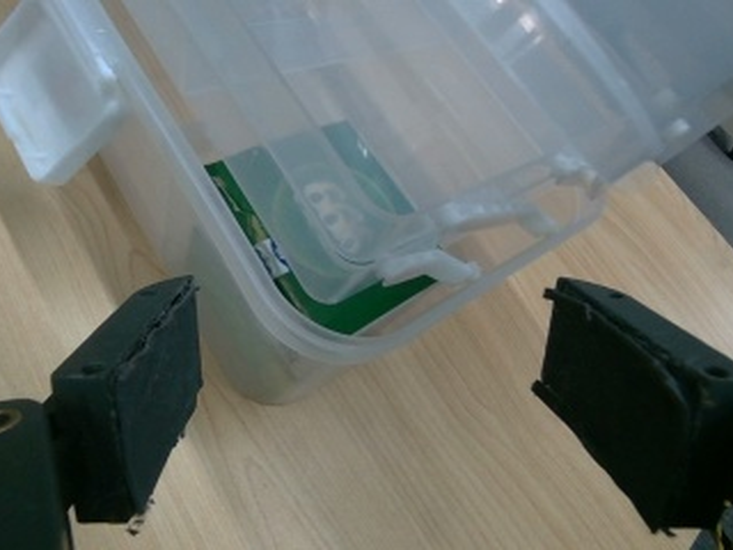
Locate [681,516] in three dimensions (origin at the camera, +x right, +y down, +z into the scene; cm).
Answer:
(4.3, 3.3, 7.2)

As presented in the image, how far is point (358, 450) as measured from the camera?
24.3 centimetres

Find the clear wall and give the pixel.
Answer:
[344,289]

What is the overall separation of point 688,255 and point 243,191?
1.318ft

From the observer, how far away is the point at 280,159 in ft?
0.65

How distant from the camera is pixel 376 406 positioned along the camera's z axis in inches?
10.19

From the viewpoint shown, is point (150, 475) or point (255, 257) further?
point (255, 257)

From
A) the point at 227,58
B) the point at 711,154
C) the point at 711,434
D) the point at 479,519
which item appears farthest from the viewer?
the point at 711,154

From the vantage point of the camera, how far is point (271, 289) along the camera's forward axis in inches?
6.15

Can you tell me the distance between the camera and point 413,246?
171 mm

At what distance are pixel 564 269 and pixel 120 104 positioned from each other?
1.009 feet

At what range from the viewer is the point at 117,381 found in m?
0.06

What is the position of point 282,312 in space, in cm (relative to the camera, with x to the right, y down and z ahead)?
(-2.7, 1.2, 15.6)

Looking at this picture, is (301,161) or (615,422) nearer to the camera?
(615,422)

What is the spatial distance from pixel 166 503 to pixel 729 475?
7.71 inches

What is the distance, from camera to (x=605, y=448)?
0.279ft

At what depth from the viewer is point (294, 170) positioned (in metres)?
0.20

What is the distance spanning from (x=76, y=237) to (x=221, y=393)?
0.10 metres
